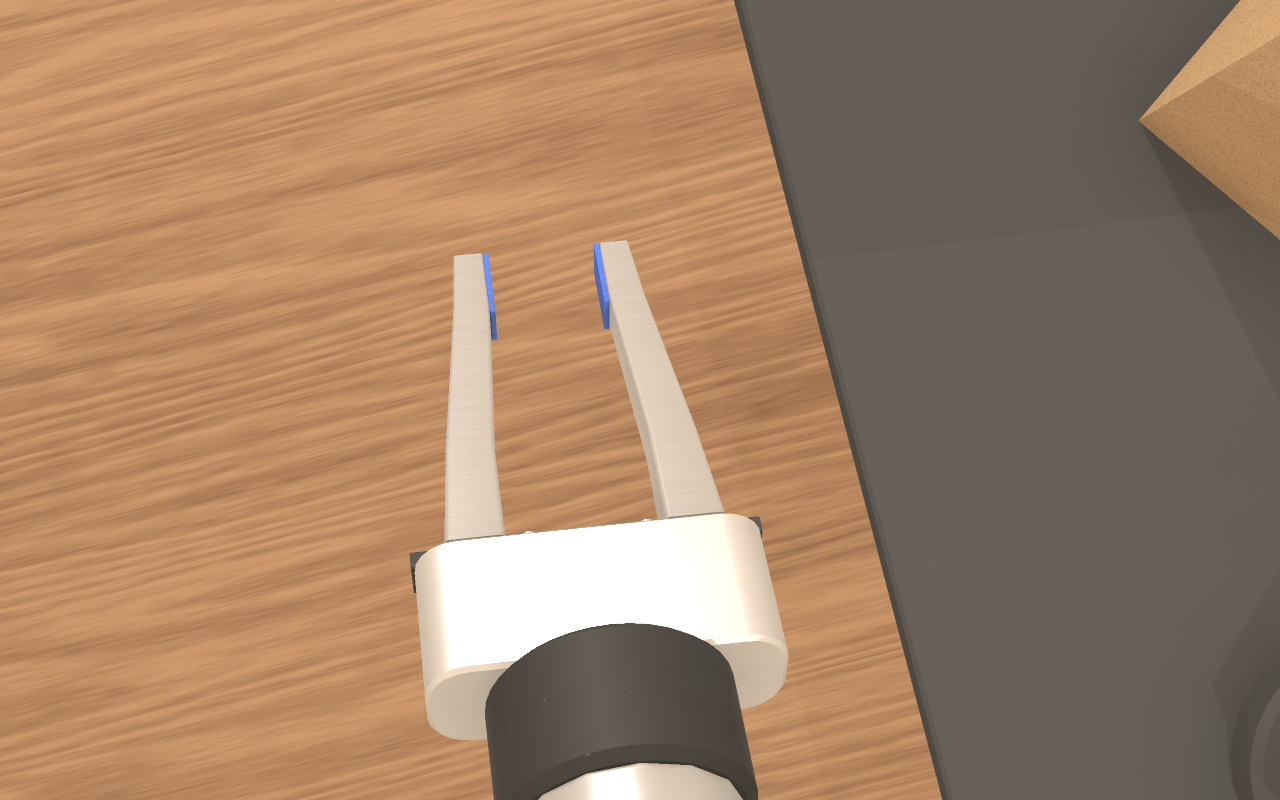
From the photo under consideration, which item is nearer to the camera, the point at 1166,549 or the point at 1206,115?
the point at 1206,115

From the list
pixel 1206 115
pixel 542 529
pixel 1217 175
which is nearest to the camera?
pixel 1206 115

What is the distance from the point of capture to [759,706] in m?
1.515

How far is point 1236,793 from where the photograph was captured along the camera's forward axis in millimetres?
828

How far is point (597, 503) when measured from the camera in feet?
4.977

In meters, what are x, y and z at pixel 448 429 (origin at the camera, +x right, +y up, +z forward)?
(-0.058, -0.009, 0.593)

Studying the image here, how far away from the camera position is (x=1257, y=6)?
2.504 ft

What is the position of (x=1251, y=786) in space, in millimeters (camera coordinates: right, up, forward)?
(251, -159, 801)

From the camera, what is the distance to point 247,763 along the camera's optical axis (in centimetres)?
151.6

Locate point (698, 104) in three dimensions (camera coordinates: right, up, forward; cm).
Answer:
(4.6, 23.0, 152.0)

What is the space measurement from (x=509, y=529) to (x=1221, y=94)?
2.861 ft

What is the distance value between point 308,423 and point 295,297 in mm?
99

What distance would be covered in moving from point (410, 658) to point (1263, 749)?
0.841 meters

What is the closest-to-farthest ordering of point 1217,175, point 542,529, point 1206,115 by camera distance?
point 1206,115, point 1217,175, point 542,529

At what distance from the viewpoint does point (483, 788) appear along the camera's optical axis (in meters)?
1.515

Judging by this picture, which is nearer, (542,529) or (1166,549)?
(1166,549)

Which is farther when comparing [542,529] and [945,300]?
[542,529]

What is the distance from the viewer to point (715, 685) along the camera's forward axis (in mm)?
514

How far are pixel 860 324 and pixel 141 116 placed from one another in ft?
2.823

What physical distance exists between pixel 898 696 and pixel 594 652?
1042mm

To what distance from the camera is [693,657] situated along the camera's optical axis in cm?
51.5

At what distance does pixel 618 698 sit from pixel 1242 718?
419mm

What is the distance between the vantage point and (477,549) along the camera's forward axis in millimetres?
550
